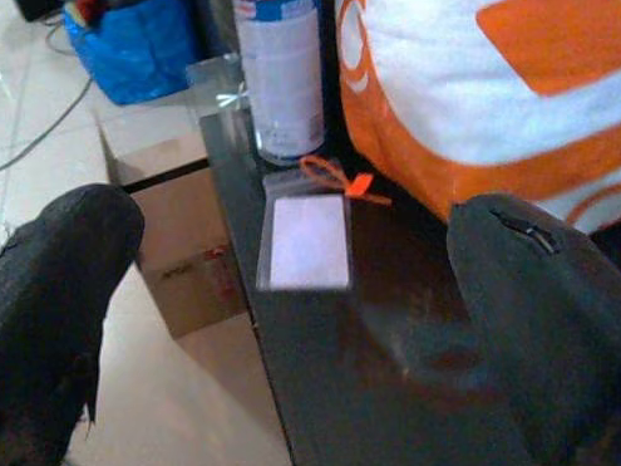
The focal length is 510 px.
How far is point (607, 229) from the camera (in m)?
0.315
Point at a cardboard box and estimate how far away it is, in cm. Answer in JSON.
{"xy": [188, 266], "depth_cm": 83.0}
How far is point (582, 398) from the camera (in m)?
0.063
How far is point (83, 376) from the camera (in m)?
0.075
